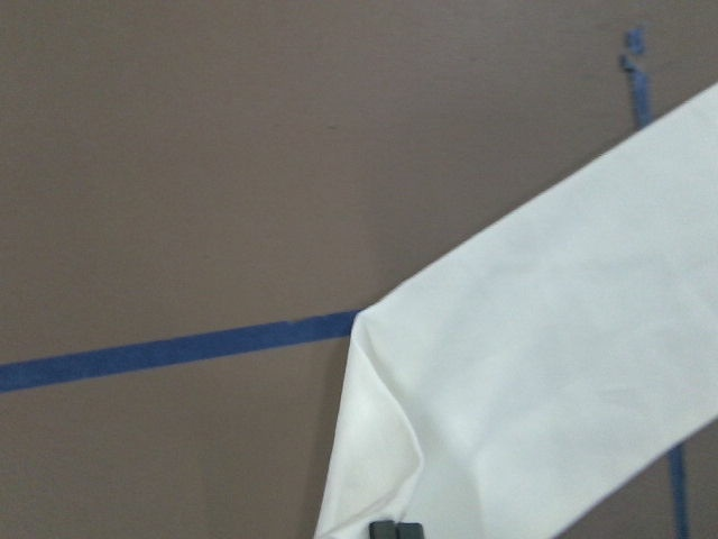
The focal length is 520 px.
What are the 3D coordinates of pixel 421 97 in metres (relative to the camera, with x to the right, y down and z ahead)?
(0.026, -0.073, 0.217)

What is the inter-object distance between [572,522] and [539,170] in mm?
151

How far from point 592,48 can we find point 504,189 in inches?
3.11

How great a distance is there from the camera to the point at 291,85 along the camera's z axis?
0.207 metres

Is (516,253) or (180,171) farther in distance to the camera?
(516,253)

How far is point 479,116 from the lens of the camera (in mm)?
222

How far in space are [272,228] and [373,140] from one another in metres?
0.055

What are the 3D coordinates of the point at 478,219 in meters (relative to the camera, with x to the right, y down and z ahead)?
(0.050, -0.022, 0.220)

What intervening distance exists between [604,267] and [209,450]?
0.180 meters

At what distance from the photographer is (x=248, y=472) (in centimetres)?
20.0

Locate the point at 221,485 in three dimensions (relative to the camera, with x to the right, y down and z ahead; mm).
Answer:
(-52, 81, 198)

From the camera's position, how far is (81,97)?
191 millimetres

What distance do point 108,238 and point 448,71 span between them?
15.1 cm

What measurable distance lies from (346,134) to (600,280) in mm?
126

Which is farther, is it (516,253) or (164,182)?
(516,253)

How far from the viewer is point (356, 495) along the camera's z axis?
183mm

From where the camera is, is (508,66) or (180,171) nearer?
(180,171)

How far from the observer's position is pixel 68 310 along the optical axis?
188 millimetres

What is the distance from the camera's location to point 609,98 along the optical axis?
235 mm

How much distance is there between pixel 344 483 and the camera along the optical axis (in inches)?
7.29

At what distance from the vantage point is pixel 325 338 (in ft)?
0.675
